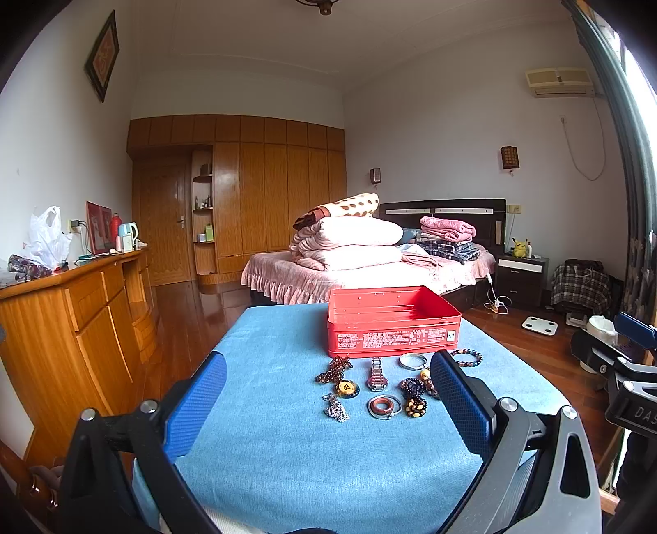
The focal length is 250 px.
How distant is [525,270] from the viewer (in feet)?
5.67

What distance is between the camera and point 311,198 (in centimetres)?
395.6

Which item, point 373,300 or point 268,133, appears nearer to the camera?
point 373,300

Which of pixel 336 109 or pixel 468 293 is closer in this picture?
pixel 468 293

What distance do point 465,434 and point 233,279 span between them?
373.2cm

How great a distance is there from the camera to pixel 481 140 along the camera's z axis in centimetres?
216.0

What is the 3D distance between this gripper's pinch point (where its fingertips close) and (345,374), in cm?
27.8

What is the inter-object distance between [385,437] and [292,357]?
0.784 feet

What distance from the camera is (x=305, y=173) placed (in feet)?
12.57

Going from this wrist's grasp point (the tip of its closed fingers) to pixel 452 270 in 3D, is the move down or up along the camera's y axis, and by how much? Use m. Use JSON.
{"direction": "up", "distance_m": 0.102}

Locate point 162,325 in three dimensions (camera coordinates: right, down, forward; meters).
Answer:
(-1.498, 0.408, 1.901)

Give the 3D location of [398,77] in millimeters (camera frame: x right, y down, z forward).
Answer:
(1073, -3098, 2818)

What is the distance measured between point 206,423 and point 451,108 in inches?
139.60

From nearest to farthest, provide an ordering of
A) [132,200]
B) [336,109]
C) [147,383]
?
[147,383] → [132,200] → [336,109]

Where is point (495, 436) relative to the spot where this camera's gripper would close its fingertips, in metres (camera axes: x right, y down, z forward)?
(0.052, 0.014, -0.076)

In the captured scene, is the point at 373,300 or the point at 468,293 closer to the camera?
the point at 373,300

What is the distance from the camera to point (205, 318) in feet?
6.96

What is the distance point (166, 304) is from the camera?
2504 millimetres

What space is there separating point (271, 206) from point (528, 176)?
11.269ft

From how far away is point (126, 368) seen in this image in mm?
854

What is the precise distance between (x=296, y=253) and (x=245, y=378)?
142.8cm

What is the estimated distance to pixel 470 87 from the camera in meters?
2.02

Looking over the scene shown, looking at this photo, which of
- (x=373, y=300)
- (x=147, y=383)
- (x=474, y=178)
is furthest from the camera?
(x=474, y=178)

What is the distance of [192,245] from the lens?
352.6 cm

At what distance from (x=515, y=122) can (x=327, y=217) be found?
7.972ft

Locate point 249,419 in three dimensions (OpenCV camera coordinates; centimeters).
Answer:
(-10.0, 17.7, 27.5)

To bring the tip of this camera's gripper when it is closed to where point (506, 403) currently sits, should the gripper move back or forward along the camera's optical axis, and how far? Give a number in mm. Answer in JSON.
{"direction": "back", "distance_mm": 69}
